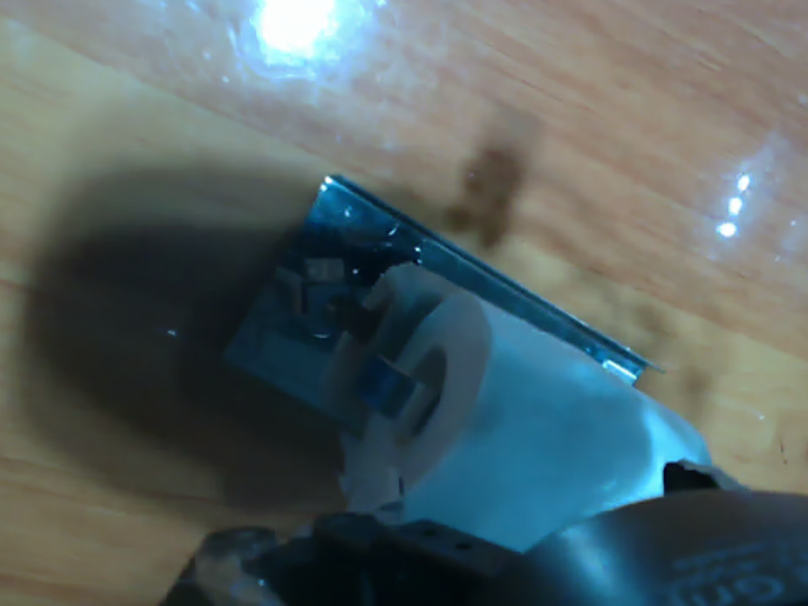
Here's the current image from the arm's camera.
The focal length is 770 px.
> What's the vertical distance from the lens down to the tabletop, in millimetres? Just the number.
338
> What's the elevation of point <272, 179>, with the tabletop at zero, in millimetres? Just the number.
0
